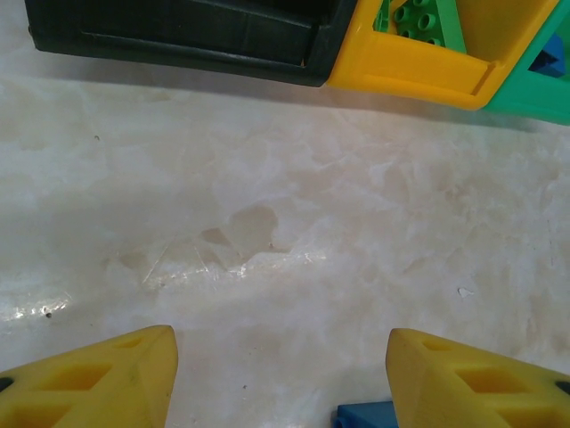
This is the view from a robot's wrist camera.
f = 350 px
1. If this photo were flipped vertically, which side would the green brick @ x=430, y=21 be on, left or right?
right
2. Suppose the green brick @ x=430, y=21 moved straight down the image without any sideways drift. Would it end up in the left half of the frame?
no
